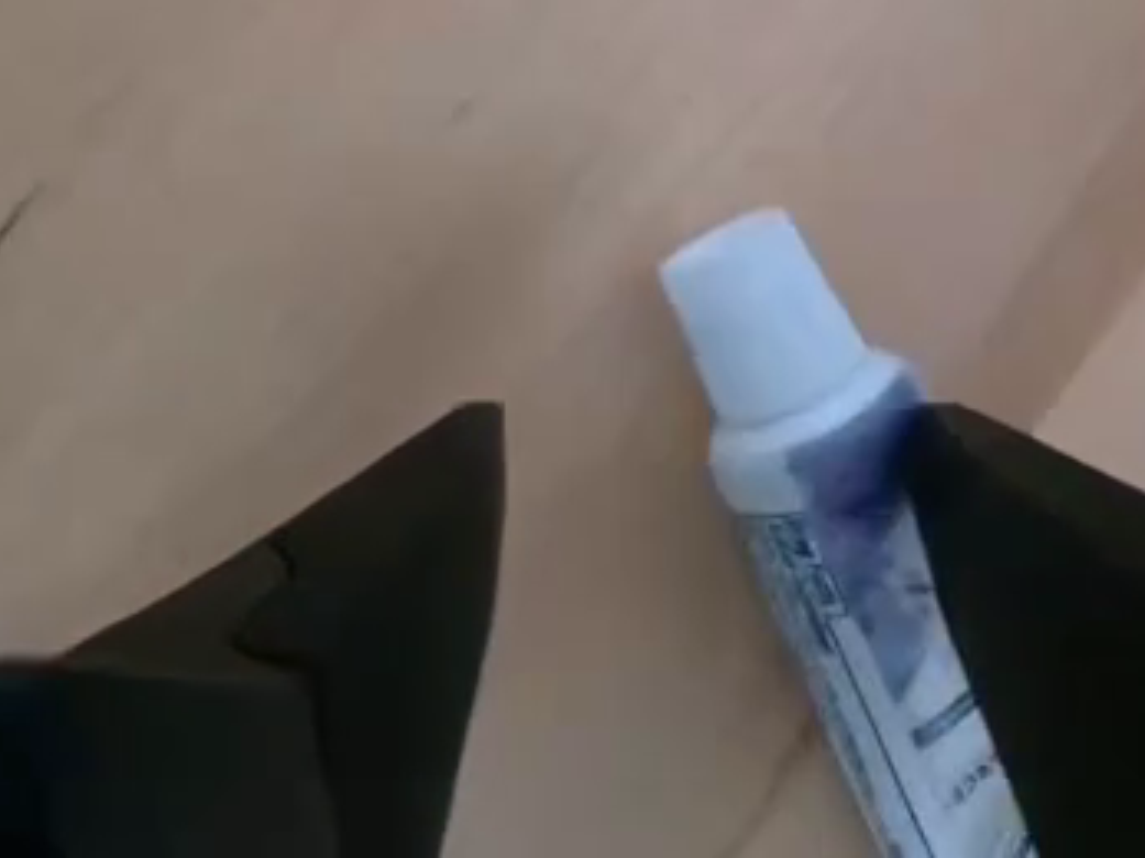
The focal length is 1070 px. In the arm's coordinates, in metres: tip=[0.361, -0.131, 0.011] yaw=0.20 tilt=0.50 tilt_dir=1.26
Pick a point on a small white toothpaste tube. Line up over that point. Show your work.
Small white toothpaste tube: pixel (826, 509)
Going straight down, the gripper lands at: (718, 459)
Gap right in the image ≈ 0.010 m
Gap up in the image ≈ -0.005 m
Image right, in the arm's axes = (cos(yaw), sin(yaw)) = (cos(0.20), sin(0.20)) = (0.980, 0.199)
Image up, in the arm's axes = (-sin(yaw), cos(yaw)) = (-0.199, 0.980)
Move = gap right × image right + gap up × image up = 0.010 × (0.980, 0.199) + (-0.005) × (-0.199, 0.980) = (0.011, -0.003) m
Target = tip + move = (0.361, -0.131) + (0.011, -0.003) = (0.372, -0.134) m
Distance to move = √(0.011² + (-0.003)²) = 0.011 m
Lined up before the move (within 0.02 m)? 0.011 < 0.02, so yes
